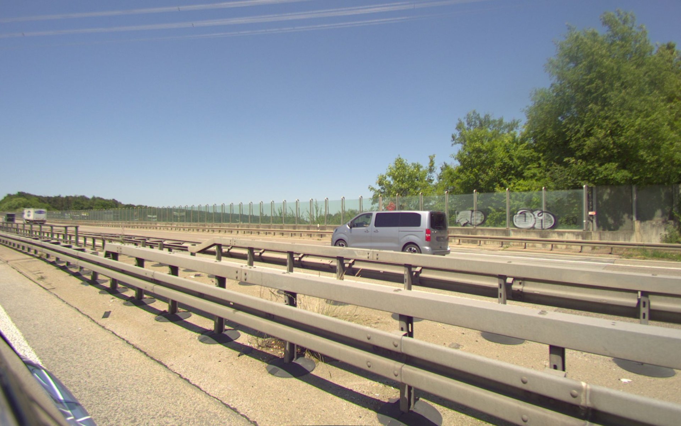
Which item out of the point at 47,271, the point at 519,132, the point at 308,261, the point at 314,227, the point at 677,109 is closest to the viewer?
the point at 308,261

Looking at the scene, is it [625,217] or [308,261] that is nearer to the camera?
[308,261]

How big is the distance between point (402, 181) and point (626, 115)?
1624 centimetres

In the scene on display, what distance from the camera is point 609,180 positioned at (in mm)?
20528

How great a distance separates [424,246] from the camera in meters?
12.2

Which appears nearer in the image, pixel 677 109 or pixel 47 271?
pixel 47 271

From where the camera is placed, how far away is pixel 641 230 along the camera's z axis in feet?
65.9

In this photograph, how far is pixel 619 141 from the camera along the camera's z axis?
1954cm

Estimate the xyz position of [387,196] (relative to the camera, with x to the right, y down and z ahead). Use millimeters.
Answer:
(4726, -1352, 32191)

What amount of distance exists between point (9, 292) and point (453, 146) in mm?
44809

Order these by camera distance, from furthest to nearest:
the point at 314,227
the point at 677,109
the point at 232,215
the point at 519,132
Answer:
the point at 232,215, the point at 314,227, the point at 519,132, the point at 677,109

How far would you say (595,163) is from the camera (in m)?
20.2

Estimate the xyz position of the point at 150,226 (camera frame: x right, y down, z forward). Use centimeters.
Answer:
(-3086, 238, 5914)

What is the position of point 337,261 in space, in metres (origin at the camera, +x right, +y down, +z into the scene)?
(0.05, 0.90, 6.58)

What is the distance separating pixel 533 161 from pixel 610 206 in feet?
18.5

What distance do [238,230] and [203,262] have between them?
2867 centimetres

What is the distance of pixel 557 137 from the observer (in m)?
25.0

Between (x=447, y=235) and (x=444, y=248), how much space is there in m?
0.41

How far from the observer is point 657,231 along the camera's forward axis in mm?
19915

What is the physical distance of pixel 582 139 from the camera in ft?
68.6

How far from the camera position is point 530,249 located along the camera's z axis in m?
10.3

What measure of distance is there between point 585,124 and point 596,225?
5708 millimetres
